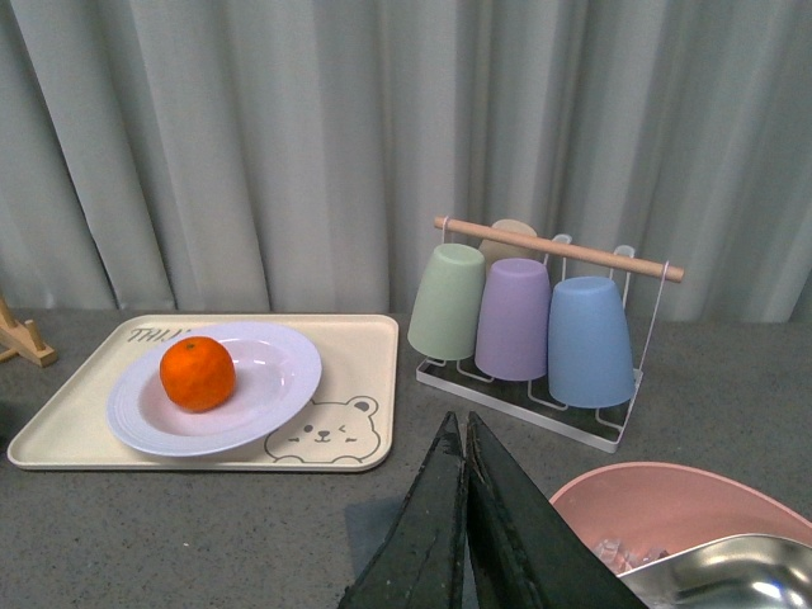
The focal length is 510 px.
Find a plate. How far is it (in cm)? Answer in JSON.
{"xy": [277, 362], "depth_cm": 60.7}
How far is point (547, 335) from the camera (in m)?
0.48
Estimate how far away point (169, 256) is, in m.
0.72
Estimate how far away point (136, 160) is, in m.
0.65
